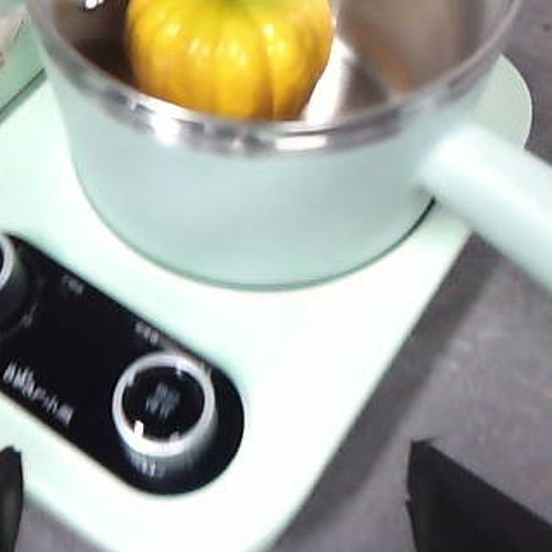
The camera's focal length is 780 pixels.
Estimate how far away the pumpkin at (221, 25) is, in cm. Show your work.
Actual size ≈ 7.8 cm
Opposite edges: (127, 5), (331, 49)
Size in the image = √((331 − 127)² + (49 − 5)²) = 209 px
Depth = focal length × actual size ÷ size in the image = 780 × 7.8 ÷ 209 = 29.1 cm
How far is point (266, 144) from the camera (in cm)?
21.2
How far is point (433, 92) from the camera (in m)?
0.213
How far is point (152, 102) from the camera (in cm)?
21.4
